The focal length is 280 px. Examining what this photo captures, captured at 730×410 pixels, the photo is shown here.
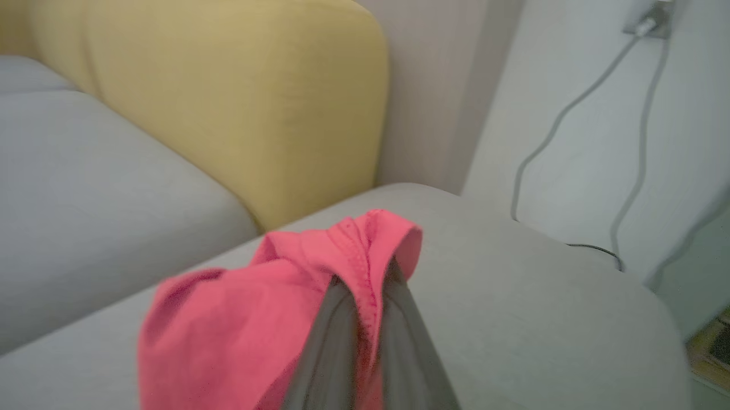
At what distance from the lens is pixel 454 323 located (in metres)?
0.28

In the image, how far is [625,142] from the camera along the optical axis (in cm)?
52.4

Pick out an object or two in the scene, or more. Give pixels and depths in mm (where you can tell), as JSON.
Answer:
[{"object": "garment", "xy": [228, 330]}, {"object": "yellow back cushion", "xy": [228, 103], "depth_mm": 488}]

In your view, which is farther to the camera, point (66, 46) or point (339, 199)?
point (66, 46)

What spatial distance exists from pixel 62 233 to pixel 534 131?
0.86 m

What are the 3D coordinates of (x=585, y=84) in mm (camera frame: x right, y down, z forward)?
(442, -268, 542)

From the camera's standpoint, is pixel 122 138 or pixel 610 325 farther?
pixel 122 138

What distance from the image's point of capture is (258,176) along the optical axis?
52.4 centimetres

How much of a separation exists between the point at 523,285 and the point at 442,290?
0.12m

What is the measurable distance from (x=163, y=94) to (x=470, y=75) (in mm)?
687

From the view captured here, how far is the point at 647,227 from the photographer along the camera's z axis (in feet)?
1.76

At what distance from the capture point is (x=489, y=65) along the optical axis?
1.962 feet

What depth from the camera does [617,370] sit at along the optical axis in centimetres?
26.6

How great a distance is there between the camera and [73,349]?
215 mm

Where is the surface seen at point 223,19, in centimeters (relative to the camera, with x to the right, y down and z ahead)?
(-23.5, -32.8, 44.8)

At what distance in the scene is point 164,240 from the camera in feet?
1.35

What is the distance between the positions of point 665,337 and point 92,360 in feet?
1.86

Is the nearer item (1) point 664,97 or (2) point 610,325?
(2) point 610,325
